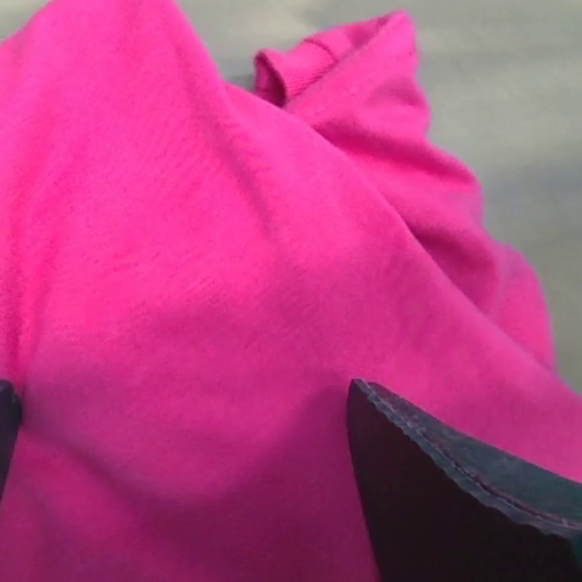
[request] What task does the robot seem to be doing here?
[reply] Handling fabric, maybe picking up or folding it
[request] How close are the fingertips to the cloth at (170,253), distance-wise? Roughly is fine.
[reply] roughly 3 centimetres
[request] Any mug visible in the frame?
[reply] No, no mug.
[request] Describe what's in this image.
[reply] A bright pink piece of fabric lies bunched up on a blurry greyish surface, with dark gripper fingers at the bottom edge.
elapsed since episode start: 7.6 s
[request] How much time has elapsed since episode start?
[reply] 7.6 s
